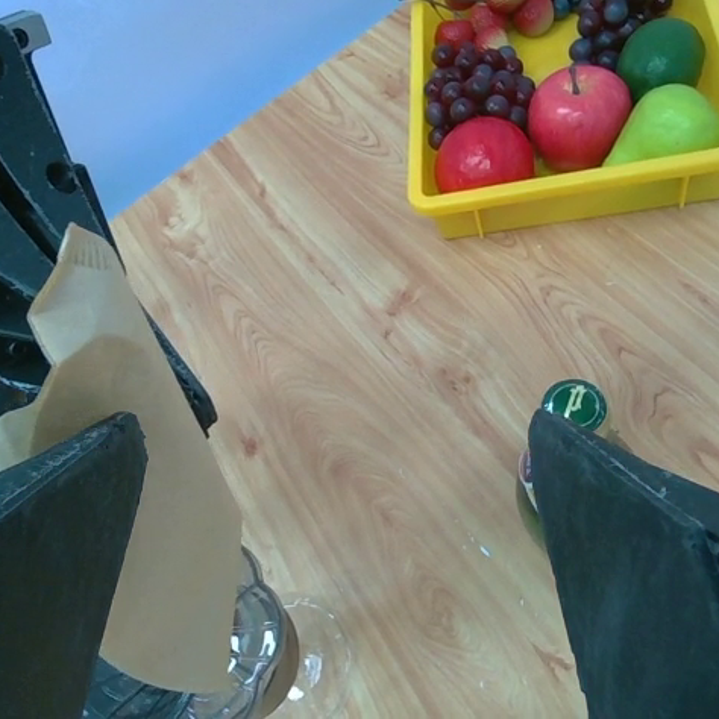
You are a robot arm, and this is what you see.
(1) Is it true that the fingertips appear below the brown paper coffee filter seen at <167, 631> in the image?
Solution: No.
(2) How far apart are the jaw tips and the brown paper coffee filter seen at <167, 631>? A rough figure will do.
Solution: 70mm.
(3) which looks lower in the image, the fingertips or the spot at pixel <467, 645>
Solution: The spot at pixel <467, 645>.
